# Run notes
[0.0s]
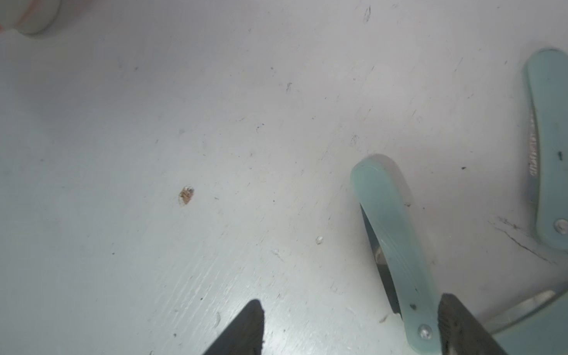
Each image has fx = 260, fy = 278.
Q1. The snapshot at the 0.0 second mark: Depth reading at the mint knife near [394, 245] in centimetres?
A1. 14.0

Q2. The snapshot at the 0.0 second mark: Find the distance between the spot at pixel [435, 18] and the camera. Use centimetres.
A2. 14.7

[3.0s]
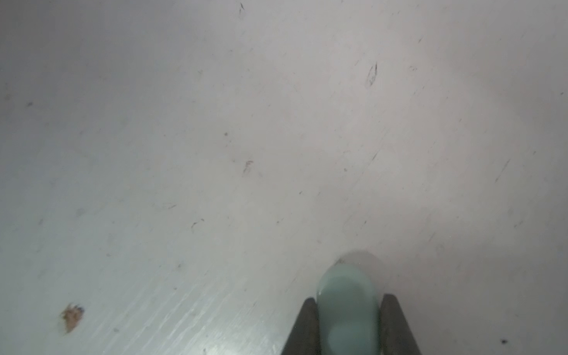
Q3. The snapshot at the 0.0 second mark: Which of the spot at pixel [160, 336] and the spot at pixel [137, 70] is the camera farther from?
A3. spot at pixel [137, 70]

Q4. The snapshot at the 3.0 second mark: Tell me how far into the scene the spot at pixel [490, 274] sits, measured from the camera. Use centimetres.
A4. 8.8

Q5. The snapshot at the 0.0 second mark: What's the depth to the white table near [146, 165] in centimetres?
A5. 19.9

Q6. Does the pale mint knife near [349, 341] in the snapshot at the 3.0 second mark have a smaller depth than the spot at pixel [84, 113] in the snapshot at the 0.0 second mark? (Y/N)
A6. Y.

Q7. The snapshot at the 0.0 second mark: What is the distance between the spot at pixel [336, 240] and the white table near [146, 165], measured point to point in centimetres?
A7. 14.2

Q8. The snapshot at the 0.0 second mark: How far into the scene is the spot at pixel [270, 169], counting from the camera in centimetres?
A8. 17.0

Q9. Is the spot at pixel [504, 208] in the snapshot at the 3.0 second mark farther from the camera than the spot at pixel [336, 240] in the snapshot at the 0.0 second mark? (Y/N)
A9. N.

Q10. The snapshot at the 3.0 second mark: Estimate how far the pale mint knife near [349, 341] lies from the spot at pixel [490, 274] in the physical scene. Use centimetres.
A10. 5.8

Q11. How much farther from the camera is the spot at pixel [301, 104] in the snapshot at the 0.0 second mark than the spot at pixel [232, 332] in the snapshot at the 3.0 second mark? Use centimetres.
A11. 6.3

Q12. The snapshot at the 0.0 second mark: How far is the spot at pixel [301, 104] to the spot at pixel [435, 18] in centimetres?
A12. 9.9

